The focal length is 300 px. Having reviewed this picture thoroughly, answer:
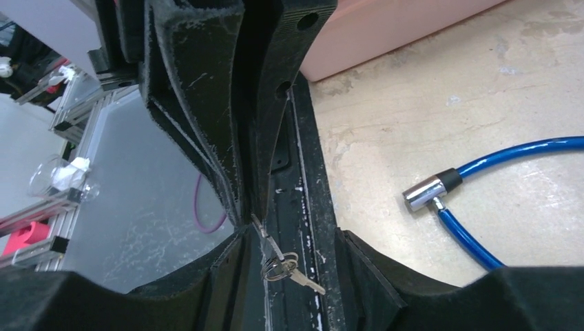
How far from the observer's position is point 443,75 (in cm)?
39.7

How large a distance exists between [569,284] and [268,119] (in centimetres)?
10.8

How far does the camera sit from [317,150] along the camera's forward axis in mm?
432

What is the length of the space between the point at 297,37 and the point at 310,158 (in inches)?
13.12

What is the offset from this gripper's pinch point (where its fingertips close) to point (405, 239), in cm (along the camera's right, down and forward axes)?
(12.0, 5.0, 17.7)

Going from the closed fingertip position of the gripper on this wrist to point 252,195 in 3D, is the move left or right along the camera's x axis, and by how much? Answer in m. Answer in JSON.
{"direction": "left", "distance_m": 0.020}

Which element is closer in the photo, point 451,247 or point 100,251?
point 451,247

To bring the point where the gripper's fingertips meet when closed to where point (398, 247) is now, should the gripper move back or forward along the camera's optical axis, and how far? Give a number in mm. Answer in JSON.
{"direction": "forward", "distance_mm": 176}

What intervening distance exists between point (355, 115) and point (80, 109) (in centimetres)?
95.9

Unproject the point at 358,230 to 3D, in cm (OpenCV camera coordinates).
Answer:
(7.2, 7.2, 35.3)

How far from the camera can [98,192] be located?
619 mm

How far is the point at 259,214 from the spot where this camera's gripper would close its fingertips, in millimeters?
20

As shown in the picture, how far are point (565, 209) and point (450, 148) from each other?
11.9cm

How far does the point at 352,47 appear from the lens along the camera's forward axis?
430mm

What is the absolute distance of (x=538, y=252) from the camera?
0.270 metres

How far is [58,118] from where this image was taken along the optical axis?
39.62 inches

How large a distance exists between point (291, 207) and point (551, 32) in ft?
1.264

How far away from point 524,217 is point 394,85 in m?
0.230

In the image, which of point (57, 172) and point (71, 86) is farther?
point (71, 86)

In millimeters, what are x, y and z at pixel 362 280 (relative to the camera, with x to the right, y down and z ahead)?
(15, 26, 71)

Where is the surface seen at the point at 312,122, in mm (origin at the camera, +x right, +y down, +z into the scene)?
(23, -72, 460)

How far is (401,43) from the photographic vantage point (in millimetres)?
438

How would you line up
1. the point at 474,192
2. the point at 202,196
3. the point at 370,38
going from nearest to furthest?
the point at 474,192 < the point at 370,38 < the point at 202,196

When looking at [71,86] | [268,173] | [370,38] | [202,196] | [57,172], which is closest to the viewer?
[268,173]

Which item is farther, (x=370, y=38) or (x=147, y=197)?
(x=147, y=197)

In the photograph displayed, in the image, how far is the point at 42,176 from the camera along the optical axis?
58.4 centimetres

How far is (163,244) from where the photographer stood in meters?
0.472
